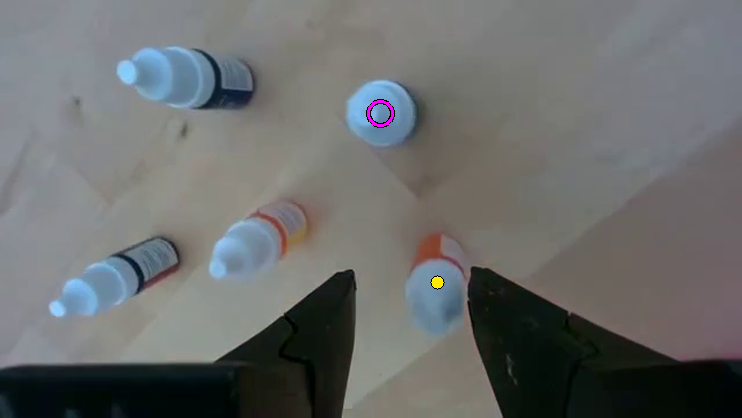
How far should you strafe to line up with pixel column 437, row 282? Right: 0.009m
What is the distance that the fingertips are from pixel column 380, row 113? 0.048m
